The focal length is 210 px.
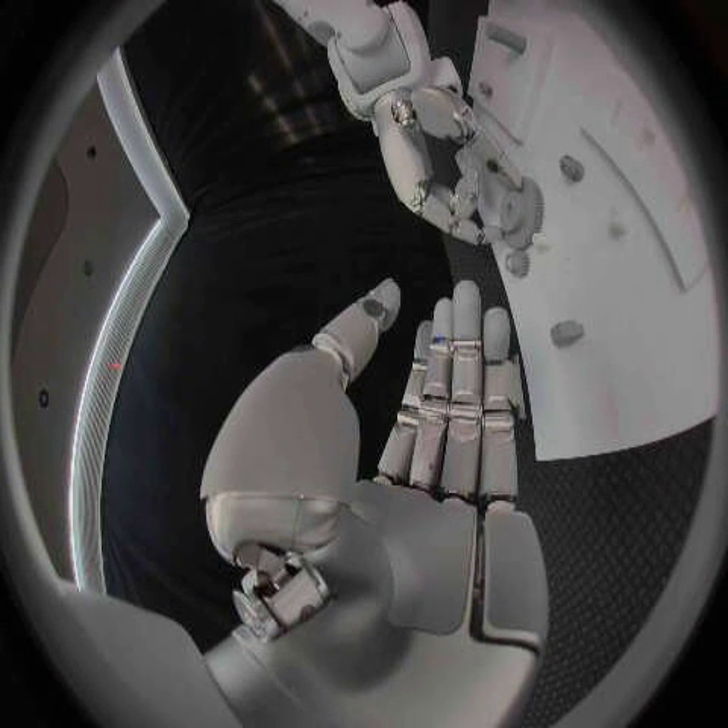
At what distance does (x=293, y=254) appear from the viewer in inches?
35.13

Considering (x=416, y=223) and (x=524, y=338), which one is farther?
(x=416, y=223)

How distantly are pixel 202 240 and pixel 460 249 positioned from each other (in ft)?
4.986

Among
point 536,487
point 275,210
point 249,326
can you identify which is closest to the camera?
point 536,487

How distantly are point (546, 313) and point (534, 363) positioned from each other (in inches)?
1.73

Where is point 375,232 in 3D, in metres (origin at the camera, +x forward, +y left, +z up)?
(0.889, -0.034, 0.487)

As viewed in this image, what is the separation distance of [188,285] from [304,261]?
2.384 feet

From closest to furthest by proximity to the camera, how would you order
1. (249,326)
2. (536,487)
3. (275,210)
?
(536,487)
(249,326)
(275,210)

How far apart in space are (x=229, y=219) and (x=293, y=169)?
1.666ft

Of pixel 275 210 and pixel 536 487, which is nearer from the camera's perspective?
pixel 536 487

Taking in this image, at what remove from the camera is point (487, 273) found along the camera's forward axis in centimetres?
26.2

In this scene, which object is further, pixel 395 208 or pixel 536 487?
pixel 395 208

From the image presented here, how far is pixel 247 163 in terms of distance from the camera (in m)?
0.990

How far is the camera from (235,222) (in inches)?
41.26

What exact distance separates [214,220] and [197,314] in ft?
2.380

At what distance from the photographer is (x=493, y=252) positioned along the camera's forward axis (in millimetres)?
238

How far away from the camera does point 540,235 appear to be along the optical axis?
0.127m

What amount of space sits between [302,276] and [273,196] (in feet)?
2.323

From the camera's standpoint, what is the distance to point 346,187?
41.10 inches

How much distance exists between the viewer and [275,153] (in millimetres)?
994

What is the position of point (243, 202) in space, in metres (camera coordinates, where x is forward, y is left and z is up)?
(1.117, 0.870, 0.899)

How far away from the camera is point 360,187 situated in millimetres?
1033

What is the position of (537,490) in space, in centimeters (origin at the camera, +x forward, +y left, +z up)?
(15.3, -17.4, -10.5)
